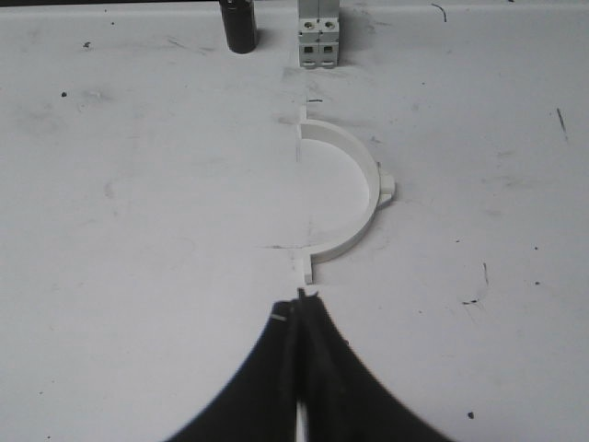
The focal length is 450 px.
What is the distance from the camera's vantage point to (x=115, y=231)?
1.171 feet

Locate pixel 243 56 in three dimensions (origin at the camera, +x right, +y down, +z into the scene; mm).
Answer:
(-47, -148, 439)

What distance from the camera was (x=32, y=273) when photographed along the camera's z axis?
0.34 m

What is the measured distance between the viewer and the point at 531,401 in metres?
0.29

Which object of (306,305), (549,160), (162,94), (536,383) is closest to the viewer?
(306,305)

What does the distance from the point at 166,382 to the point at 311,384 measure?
0.26 m

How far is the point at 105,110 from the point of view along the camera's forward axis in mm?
414

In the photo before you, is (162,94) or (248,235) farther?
(162,94)

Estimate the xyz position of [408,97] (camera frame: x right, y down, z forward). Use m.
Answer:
(0.104, -0.101, 0.407)

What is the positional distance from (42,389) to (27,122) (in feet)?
0.77

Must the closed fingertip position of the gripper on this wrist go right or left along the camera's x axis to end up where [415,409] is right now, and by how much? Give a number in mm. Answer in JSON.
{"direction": "right", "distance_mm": 75}

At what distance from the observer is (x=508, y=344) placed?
1.000ft

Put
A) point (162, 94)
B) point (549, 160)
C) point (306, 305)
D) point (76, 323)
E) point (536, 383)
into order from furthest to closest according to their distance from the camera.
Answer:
point (162, 94) → point (549, 160) → point (76, 323) → point (536, 383) → point (306, 305)

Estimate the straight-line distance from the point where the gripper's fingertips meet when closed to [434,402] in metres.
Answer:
0.21

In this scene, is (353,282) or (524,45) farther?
(524,45)

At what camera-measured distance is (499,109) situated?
39.6cm

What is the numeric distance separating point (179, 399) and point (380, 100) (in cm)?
29.0

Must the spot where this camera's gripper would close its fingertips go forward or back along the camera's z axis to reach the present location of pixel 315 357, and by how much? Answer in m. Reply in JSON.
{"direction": "back", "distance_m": 0.032}

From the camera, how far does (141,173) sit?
381mm

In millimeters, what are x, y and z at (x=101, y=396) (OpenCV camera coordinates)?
(-125, 123, 302)

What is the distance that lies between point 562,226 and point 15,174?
0.44 meters

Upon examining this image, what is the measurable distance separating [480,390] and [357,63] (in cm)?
29.3

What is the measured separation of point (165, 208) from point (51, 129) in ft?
0.45

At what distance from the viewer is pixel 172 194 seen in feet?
1.22

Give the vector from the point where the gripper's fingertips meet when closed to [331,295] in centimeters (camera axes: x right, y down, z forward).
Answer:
(2.6, 2.9, 21.0)

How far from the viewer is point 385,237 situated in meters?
0.35

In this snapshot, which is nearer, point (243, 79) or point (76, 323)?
point (76, 323)
